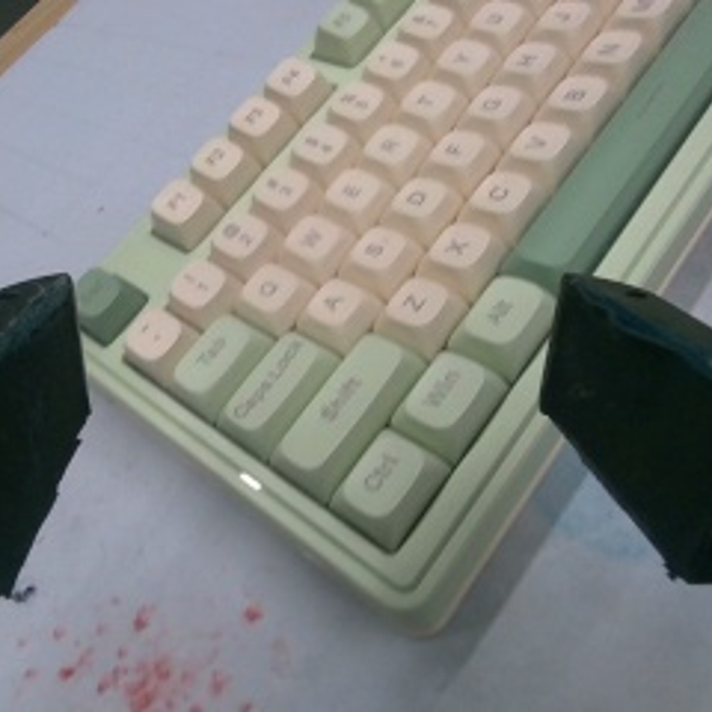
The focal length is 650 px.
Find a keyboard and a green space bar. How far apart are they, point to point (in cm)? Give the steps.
Keyboard: pixel (496, 143), depth ≈ 17.8 cm
Green space bar: pixel (579, 221), depth ≈ 15.3 cm
Difference across the image ≈ 2.9 cm
Depth difference = 17.8 - 15.3 = 2.5 cm
Total distance = √(difference across the image² + depth difference²) = √(2.9² + 2.5²) = 3.8 cm
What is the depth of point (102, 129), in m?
0.31
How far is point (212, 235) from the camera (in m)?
0.20
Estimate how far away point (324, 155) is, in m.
0.19
